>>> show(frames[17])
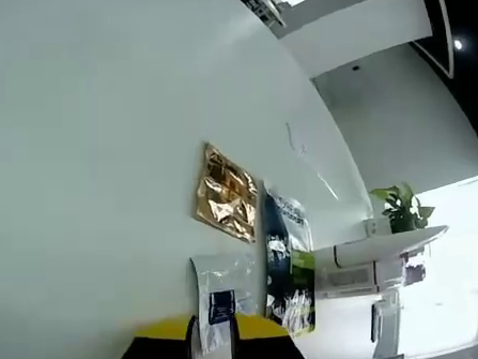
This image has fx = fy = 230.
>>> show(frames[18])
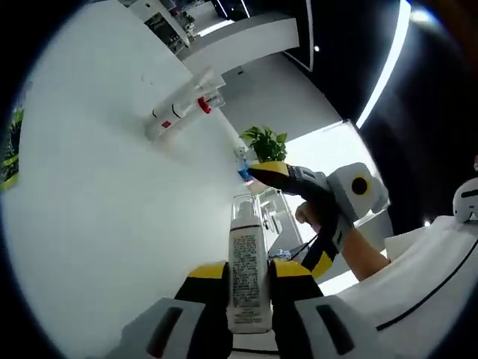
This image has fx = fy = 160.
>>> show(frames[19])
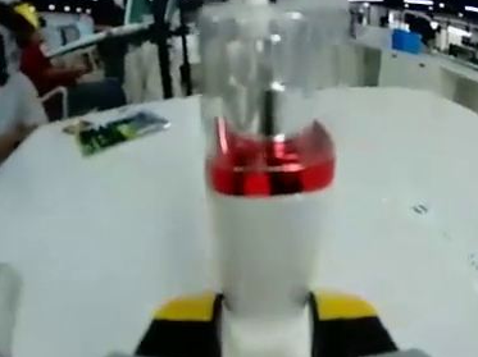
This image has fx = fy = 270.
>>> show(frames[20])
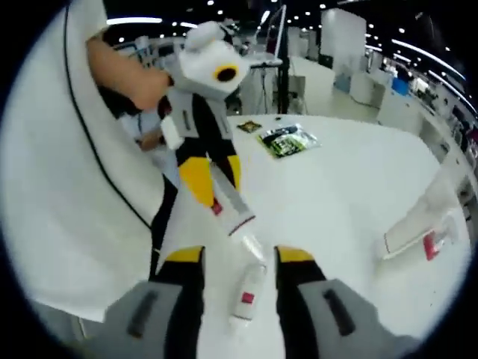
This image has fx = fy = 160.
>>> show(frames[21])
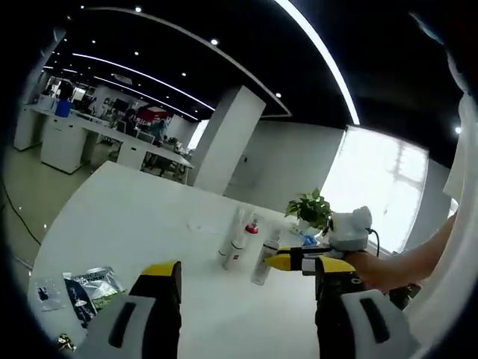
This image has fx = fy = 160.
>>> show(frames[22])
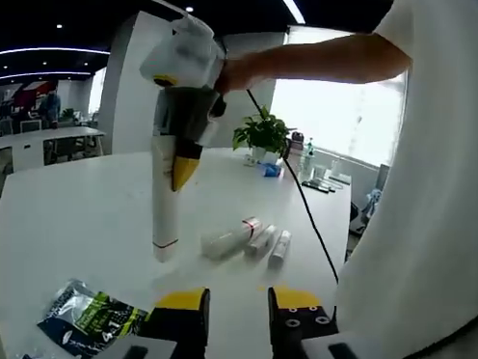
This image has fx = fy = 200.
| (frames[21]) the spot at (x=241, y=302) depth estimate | 29.1 centimeters |
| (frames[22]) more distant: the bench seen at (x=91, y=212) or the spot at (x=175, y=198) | the bench seen at (x=91, y=212) |
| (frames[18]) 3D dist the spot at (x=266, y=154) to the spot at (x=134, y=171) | 88.4 centimeters |
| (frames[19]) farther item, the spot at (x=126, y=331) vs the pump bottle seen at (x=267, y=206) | the spot at (x=126, y=331) |
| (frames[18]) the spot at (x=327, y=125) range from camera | 232.1 centimeters |
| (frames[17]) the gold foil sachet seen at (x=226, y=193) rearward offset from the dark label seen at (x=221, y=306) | 3.9 centimeters |
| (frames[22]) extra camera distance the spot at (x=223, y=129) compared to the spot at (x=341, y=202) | 211.7 centimeters |
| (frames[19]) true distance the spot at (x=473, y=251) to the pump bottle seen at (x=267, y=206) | 23.6 centimeters |
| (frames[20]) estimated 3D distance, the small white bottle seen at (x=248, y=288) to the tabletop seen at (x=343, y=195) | 25.7 centimeters |
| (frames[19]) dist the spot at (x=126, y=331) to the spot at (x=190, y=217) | 12.1 centimeters |
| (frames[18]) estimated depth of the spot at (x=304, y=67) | 245.7 centimeters |
